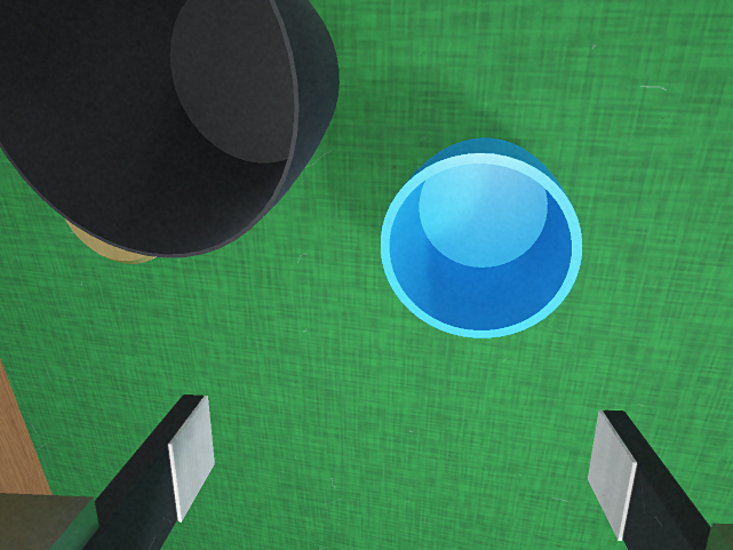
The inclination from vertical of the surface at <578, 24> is 90°.
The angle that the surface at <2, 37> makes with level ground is 84°.
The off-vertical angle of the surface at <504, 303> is 2°.
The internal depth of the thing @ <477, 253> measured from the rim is 71 millimeters.
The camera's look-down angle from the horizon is 61°.
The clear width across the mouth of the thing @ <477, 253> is 87 millimeters.
